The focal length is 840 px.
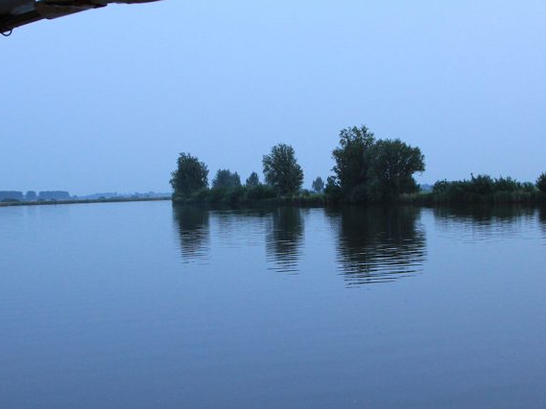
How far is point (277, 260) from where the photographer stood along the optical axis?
22354mm

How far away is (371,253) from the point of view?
920 inches

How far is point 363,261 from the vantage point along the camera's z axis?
20.6m

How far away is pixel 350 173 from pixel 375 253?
44.5 m

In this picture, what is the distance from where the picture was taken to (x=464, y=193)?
57.6 metres

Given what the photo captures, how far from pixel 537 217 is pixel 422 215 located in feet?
28.3

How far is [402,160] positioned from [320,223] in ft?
80.7

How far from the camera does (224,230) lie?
39075mm

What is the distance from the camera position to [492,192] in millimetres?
56884

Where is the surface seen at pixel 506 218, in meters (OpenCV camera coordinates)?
(10.93, 0.67, 39.05)

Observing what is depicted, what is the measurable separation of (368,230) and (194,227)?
12.3 metres

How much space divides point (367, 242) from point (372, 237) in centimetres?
294

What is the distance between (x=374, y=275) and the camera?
17.5 m

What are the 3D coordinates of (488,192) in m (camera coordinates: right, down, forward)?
(14.70, -0.85, 56.87)

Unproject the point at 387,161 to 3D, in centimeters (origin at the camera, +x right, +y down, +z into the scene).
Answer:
(886, -333, 6514)

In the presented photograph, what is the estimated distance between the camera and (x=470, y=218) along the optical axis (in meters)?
40.0

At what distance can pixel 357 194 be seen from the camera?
2604 inches
